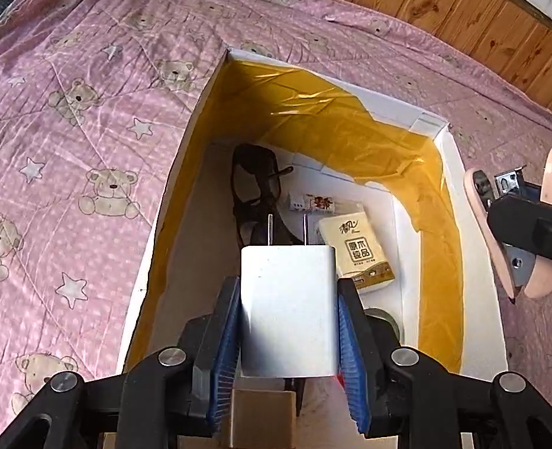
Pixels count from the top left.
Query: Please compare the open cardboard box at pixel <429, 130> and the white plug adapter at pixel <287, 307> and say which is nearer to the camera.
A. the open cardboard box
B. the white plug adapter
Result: B
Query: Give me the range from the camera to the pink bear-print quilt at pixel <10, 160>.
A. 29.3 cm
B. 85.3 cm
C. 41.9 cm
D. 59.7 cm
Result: A
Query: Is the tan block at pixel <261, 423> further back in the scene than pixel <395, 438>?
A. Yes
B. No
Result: B
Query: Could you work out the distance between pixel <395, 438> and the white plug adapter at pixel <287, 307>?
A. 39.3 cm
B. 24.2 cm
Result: B
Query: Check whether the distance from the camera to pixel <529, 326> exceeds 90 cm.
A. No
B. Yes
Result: A
